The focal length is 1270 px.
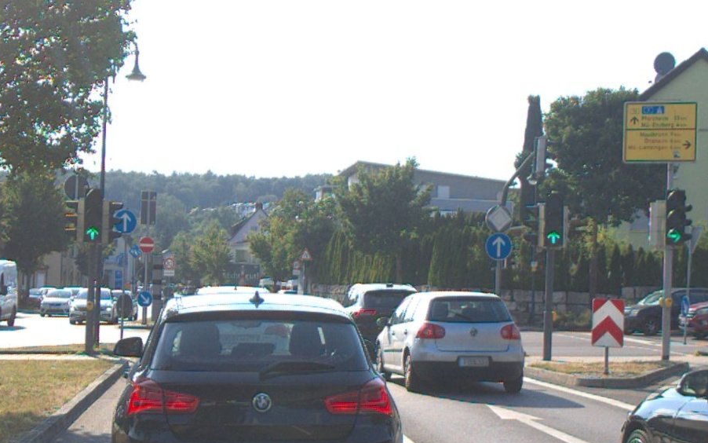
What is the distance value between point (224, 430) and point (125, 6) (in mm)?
10110

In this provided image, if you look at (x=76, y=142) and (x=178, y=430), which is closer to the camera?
(x=178, y=430)

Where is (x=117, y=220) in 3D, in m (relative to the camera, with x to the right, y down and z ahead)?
(-5.89, -0.03, 31.19)

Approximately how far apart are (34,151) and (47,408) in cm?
343

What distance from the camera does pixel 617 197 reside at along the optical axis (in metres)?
52.5

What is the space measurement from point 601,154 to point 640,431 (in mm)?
45224

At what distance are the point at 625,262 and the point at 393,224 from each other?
1091 cm

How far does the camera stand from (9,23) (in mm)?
14985

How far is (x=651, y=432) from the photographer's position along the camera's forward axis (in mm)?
8183

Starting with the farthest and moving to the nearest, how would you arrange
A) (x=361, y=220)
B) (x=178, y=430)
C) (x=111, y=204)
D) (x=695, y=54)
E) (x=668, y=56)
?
(x=668, y=56), (x=695, y=54), (x=361, y=220), (x=111, y=204), (x=178, y=430)

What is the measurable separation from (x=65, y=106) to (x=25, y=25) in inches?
45.9

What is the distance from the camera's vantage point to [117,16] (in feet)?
54.2

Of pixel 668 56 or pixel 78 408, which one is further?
pixel 668 56

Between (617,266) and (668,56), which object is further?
(668,56)

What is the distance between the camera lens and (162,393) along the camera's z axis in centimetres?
710

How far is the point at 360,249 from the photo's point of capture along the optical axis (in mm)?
61998

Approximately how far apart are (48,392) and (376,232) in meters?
45.1

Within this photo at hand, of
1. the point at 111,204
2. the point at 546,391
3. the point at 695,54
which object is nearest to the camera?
the point at 546,391

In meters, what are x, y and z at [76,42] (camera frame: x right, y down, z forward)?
(-3.46, -2.13, 15.65)

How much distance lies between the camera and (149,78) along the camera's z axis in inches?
1167

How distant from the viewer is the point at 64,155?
50.8 feet

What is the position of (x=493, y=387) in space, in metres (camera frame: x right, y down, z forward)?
(2.14, 2.44, 19.79)

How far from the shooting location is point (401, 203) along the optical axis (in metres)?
61.2
